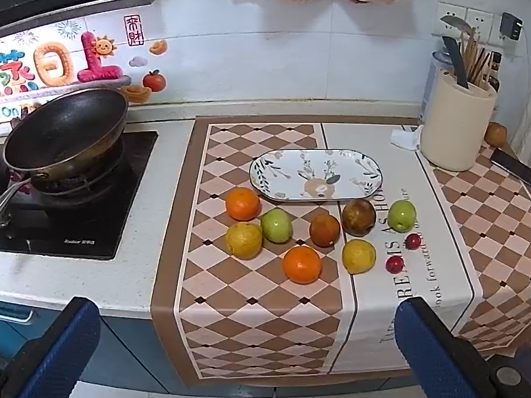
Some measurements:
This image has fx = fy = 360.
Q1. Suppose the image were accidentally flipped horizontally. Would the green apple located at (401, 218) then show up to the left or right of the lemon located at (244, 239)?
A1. Left

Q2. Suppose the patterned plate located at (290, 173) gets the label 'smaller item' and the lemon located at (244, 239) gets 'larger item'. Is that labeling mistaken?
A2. Yes

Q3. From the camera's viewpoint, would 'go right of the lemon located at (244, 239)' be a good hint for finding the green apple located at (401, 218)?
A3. Yes

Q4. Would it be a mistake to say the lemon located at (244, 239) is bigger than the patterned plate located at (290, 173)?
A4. Yes

